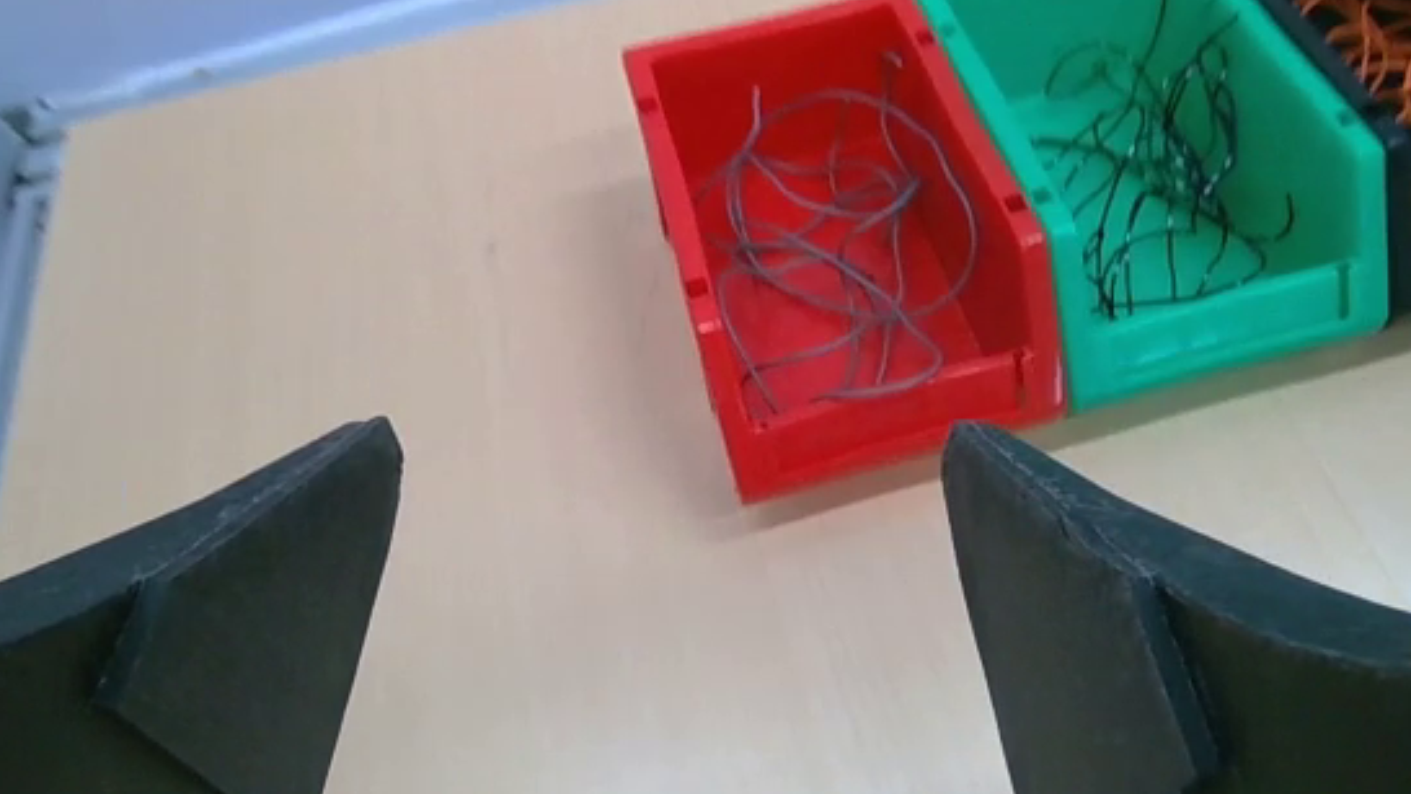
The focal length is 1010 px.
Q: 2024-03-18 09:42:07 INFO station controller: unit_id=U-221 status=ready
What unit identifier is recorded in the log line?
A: U-221
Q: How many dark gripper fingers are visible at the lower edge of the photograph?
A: There are two gripper fingers.
Q: So how far away from us is the green bin at (1221, 327) in this picture (centimeters)? Answer in JSON.
A: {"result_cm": 35.4}
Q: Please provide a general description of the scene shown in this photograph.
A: The photograph shows a pale wood-coloured surface with a red bin and a green bin standing side by side, each holding tangled, cord-like strands. Part of a dark container with orange strands is visible at the upper right. Two dark gripper fingers extend into view from the lower corners.
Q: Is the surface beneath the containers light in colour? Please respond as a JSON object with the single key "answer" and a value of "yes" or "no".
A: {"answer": "yes"}
Q: Tell me if the red bin at (887, 430) is wider than 19 centimeters. Answer in JSON.
A: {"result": false}
